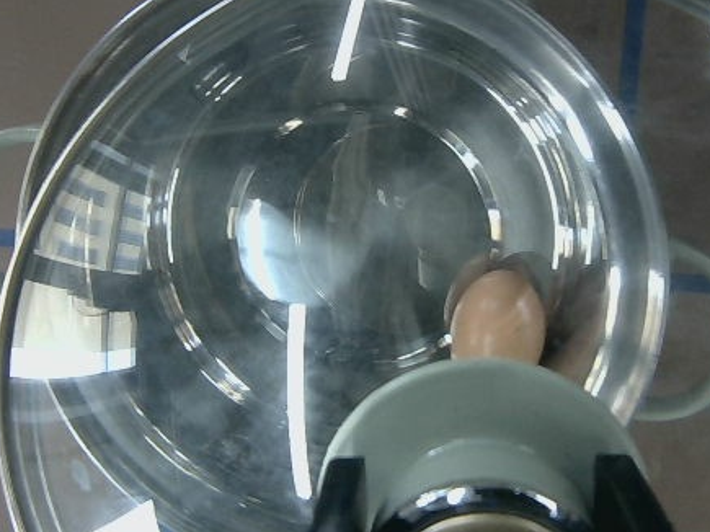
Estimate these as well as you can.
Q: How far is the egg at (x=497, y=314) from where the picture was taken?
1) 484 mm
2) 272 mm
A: 2) 272 mm
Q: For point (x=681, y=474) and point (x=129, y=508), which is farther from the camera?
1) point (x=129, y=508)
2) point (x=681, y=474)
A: 2) point (x=681, y=474)
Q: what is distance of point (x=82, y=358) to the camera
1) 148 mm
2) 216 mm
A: 2) 216 mm
